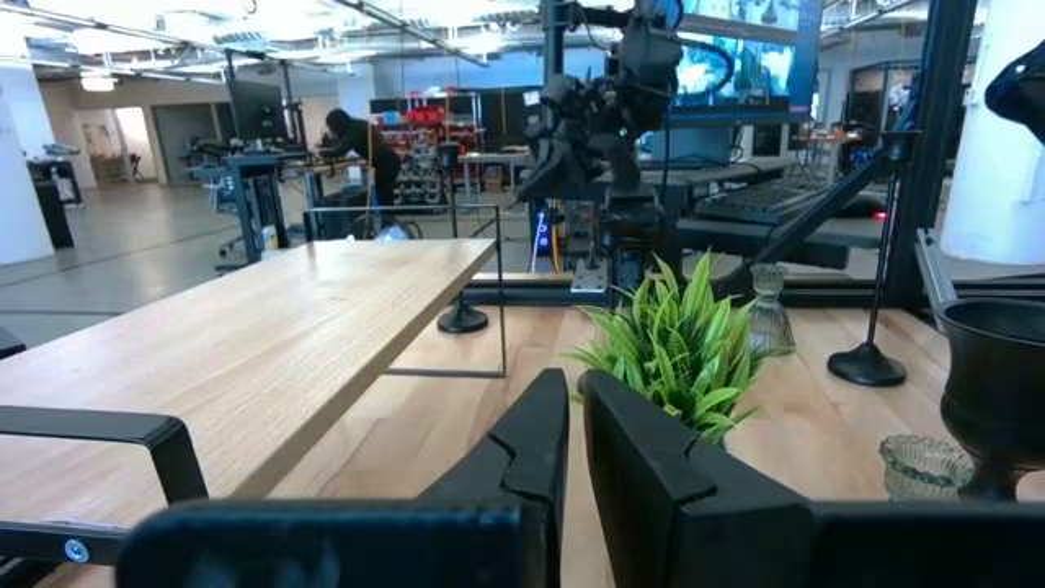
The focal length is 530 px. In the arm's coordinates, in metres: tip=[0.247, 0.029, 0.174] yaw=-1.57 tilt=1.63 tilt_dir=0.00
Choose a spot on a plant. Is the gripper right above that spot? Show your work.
Plant: at (673, 351)
Spot straight below the gripper: below the picture
Gap right in the picture ~ 0.067 m
Gap up in the picture ~ 0.169 m
Picture right, in the arm's axes = (cos(yaw), sin(yaw)) = (cos(-1.57), sin(-1.57)) = (0.001, -1.000)
Picture up, in the arm's axes = (-sin(yaw), cos(yaw)) = (1.000, 0.001)
Move = gap right * picture right + gap up * picture up = 0.067 * (0.001, -1.000) + 0.169 * (1.000, 0.001) = (0.169, -0.067) m
Target = tip + move = (0.247, 0.029) + (0.169, -0.067) = (0.416, -0.038) m
Distance to move = sqrt(0.169**2 + (-0.067)**2) = 0.182 m
Lined up (within 0.02 m)? 0.182 >= 0.02, so no
